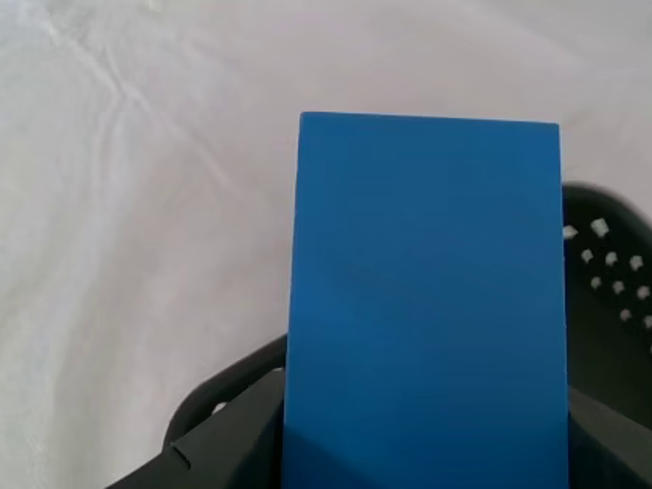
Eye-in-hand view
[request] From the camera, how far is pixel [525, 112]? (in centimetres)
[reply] About 31.6 centimetres
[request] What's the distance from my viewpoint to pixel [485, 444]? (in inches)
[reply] About 3.1 inches
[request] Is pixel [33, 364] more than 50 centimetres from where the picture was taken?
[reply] No
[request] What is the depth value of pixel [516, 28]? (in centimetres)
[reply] About 34.7 centimetres
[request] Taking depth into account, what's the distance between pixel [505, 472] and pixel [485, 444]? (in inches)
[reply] About 0.2 inches
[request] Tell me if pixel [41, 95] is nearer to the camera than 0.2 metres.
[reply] No
